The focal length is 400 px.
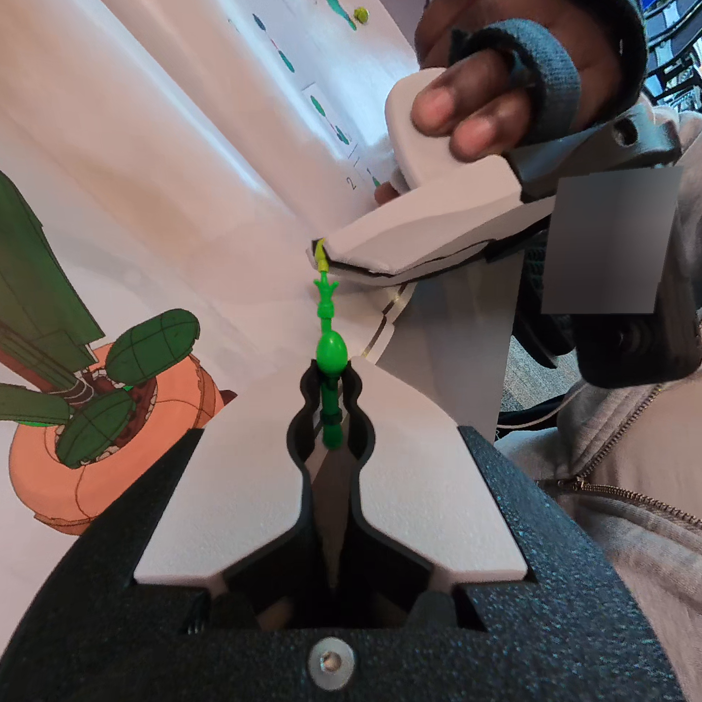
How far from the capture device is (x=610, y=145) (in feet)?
0.412

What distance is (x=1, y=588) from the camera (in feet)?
0.249

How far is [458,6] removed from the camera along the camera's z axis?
6.10 inches

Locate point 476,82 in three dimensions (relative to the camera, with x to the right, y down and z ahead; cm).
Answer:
(3.6, -7.7, 12.6)

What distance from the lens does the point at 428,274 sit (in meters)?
0.187

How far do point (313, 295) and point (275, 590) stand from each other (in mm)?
112

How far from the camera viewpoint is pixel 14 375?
0.295ft

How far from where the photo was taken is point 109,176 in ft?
0.391

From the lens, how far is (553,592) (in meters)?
0.059

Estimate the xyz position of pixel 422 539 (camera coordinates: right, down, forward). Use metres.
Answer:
(0.012, 0.033, 0.067)

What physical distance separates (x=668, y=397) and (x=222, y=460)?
272mm

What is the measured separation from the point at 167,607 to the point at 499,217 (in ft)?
0.412

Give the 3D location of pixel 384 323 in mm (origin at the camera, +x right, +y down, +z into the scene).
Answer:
(14, -11, 181)

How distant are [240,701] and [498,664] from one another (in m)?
0.032

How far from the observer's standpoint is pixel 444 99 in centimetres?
12.5

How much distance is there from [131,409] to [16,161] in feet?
0.231

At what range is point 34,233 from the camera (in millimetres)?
102
